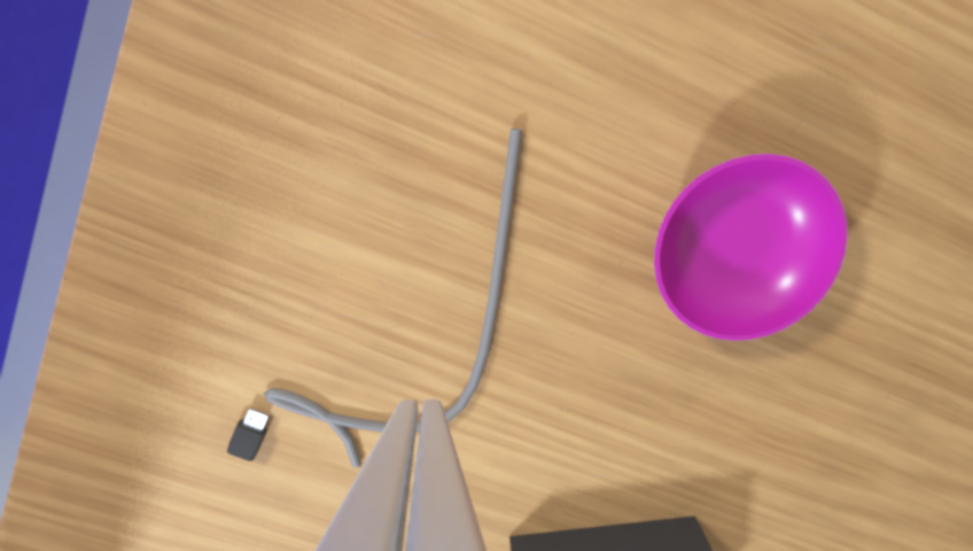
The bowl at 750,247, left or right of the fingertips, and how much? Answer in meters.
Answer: 0.173 m right.
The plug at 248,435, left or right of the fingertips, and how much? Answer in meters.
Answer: 0.129 m left.
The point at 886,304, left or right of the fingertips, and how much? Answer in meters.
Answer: 0.265 m right.
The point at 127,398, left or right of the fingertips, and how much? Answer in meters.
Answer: 0.201 m left.
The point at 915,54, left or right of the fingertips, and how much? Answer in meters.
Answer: 0.251 m right.
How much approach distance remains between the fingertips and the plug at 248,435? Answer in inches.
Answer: Approximately 9.5 in.
